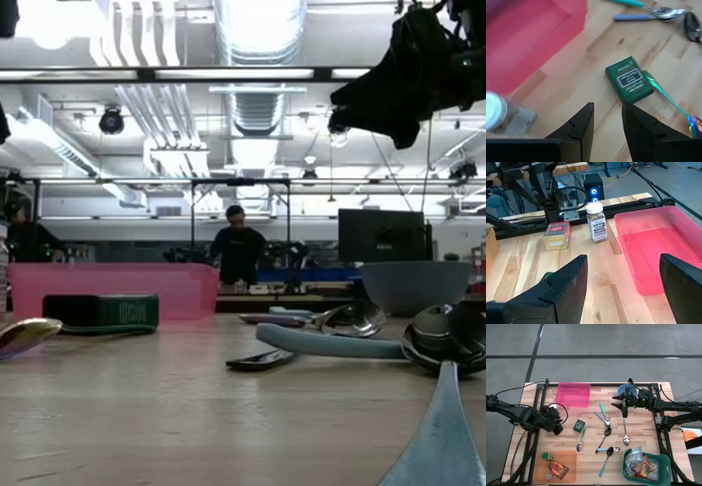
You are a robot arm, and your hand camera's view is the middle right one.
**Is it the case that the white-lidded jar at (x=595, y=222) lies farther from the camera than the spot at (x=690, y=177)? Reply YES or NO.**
NO

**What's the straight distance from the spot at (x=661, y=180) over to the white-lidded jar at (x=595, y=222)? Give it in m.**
3.23 m

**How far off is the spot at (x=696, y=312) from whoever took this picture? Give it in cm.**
7 cm

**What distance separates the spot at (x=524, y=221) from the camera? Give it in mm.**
718 mm

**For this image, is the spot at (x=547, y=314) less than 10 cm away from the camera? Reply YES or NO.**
YES

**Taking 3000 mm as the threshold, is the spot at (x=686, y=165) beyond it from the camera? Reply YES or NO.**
YES

